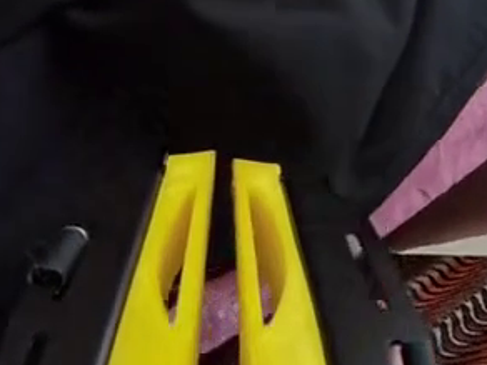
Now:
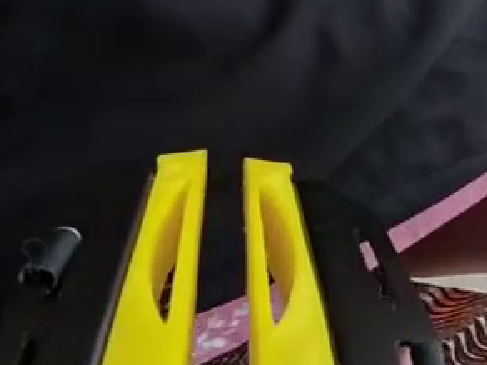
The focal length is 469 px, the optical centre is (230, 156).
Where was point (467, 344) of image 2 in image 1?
[485, 302]
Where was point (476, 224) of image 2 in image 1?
[481, 194]
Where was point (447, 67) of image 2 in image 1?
[437, 45]
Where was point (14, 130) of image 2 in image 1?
[54, 134]
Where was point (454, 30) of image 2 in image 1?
[440, 11]
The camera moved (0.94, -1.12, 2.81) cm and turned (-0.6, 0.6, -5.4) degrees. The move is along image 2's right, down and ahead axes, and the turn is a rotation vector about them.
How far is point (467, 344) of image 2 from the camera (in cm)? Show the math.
In image 1: (485, 302)
Lens distortion: too large to triangulate
Depth ~ 33.9 cm
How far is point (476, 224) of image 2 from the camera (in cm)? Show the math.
In image 1: (481, 194)
Lens distortion: too large to triangulate
Depth ~ 52.6 cm
